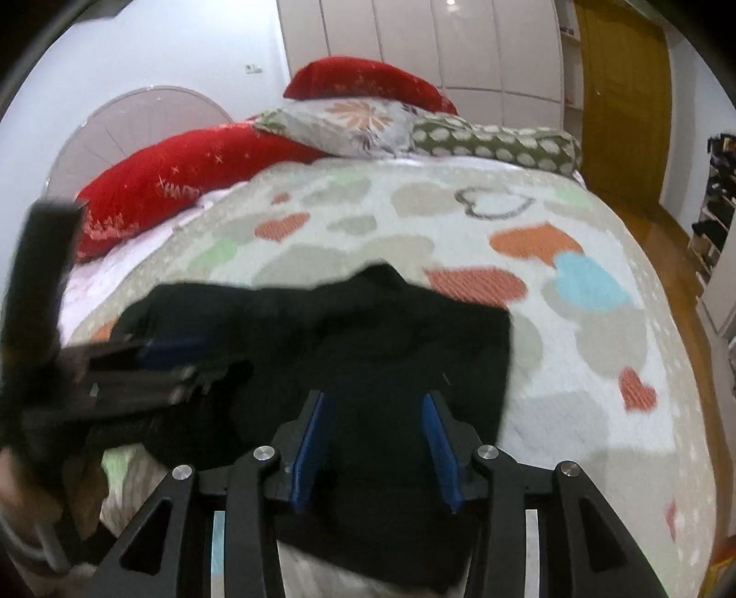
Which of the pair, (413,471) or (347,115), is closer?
(413,471)

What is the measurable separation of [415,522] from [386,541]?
0.017m

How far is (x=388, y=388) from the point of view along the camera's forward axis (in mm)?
159

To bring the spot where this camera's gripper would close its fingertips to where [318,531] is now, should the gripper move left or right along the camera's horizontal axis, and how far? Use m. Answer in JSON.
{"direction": "left", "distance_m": 0.026}

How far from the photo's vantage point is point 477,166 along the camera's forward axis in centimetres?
50.4

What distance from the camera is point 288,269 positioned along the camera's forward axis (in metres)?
0.304

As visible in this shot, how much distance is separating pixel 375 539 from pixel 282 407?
0.092m

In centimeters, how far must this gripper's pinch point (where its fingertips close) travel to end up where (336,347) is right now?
6.2

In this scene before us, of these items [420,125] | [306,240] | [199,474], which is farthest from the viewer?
[420,125]

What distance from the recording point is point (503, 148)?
48.9 cm

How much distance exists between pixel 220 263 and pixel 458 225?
321 mm

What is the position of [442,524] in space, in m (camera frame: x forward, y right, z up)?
(0.106, 0.034, -0.092)

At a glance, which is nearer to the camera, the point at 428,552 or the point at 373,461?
the point at 428,552

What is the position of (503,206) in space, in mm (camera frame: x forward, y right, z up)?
(345, 189, 170)

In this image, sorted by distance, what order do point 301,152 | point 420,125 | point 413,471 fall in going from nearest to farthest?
1. point 413,471
2. point 420,125
3. point 301,152

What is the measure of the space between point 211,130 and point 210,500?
92.0 centimetres

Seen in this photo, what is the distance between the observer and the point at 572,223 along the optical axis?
11.53 inches

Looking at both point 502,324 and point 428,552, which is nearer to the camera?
point 428,552

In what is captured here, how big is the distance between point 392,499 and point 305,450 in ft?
0.220

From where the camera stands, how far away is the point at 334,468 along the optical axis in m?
0.132

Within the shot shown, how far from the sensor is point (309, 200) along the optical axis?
45.3 cm

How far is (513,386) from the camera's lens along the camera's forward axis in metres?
0.169

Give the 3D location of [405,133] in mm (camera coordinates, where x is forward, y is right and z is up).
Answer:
(656, 102, 540)

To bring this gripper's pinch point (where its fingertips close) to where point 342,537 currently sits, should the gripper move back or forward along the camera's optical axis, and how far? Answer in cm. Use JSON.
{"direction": "back", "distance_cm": 2.0}

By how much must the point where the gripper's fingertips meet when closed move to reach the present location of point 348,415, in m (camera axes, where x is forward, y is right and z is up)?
(0.022, -0.013, -0.012)

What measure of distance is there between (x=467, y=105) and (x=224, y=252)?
199.9cm

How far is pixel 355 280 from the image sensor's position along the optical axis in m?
0.219
